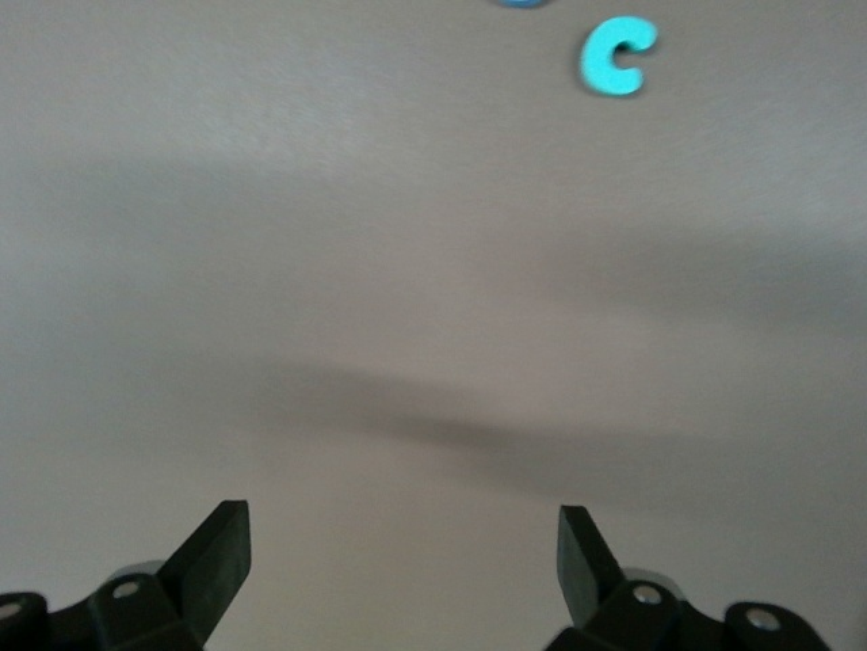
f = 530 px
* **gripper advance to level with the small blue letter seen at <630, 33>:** 3.0 centimetres
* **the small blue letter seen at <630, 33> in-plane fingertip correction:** right by 7.7 centimetres, then up by 16.3 centimetres
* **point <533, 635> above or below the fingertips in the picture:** below
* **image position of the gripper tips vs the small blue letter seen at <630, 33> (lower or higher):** lower
